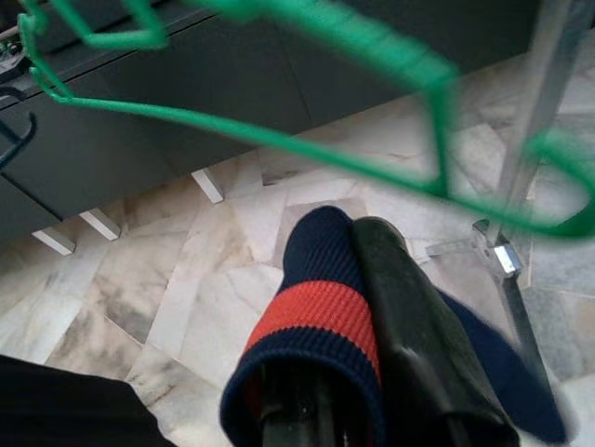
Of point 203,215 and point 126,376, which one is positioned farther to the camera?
point 203,215

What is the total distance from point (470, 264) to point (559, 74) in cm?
62.0

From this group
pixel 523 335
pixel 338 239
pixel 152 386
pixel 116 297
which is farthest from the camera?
pixel 116 297

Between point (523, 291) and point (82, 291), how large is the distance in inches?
47.12

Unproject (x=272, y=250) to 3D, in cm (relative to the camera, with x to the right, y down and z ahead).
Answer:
(-6.6, 8.3, 101.0)

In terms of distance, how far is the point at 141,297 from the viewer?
106.9cm

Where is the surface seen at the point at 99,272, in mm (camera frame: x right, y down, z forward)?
(-628, 166, 1196)

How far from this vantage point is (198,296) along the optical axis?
1.00m

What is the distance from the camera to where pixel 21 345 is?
1.12m

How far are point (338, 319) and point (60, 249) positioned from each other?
1467mm

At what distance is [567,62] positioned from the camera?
246mm

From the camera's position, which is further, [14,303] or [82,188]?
[14,303]

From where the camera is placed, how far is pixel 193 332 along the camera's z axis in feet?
3.08

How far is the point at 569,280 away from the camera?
0.73 metres

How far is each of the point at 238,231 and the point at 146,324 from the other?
349 mm

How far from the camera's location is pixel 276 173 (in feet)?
3.90

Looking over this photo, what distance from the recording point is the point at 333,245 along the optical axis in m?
0.08
